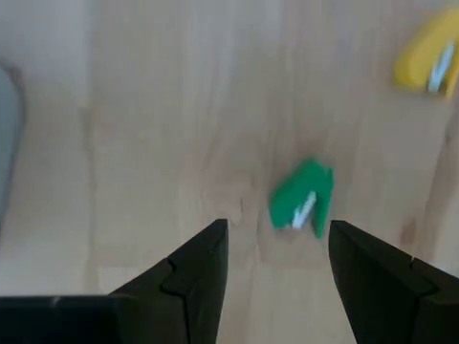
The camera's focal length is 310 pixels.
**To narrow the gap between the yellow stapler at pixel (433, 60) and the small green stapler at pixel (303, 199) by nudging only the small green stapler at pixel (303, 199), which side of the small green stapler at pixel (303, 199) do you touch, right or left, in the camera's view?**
left

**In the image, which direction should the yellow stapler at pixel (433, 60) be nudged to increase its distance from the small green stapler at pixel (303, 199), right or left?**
right

